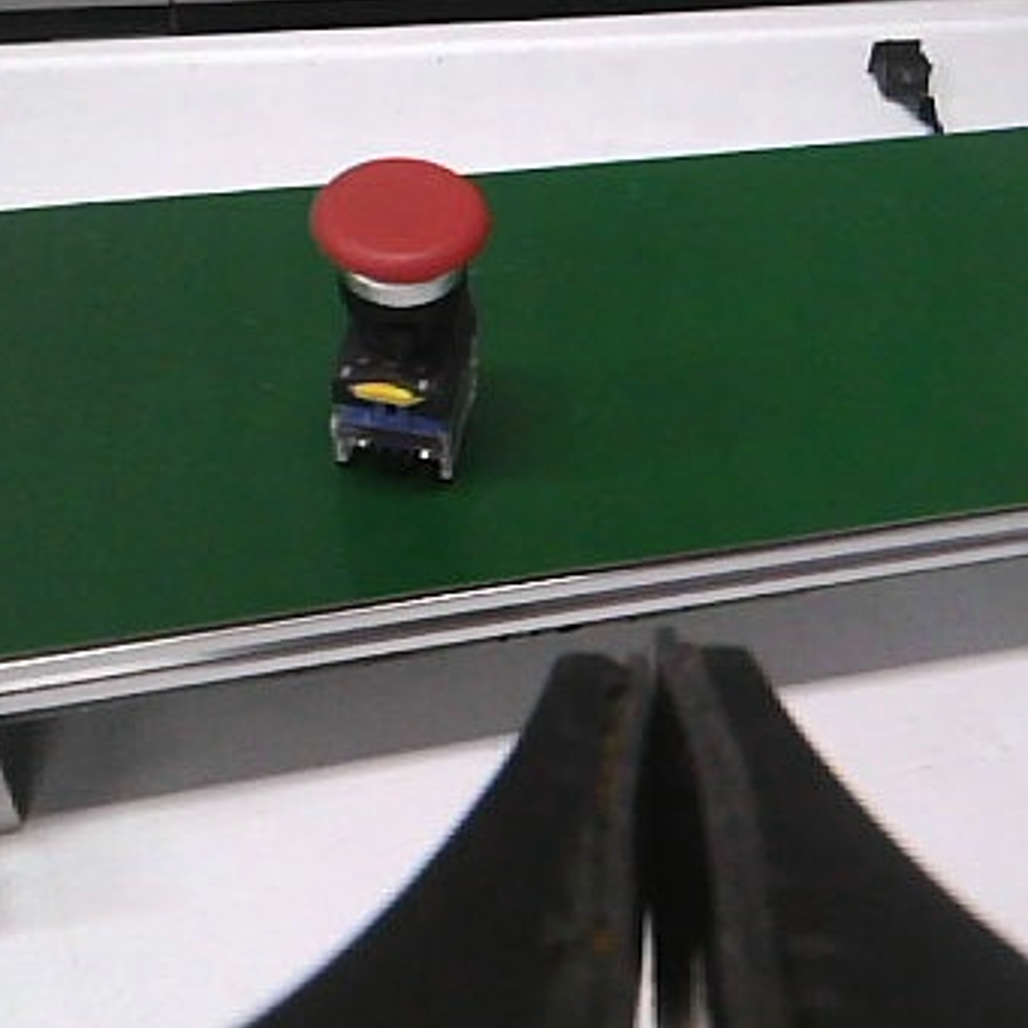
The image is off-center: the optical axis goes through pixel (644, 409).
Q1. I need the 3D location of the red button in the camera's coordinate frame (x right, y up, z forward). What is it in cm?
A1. [-5.3, 4.2, 32.7]

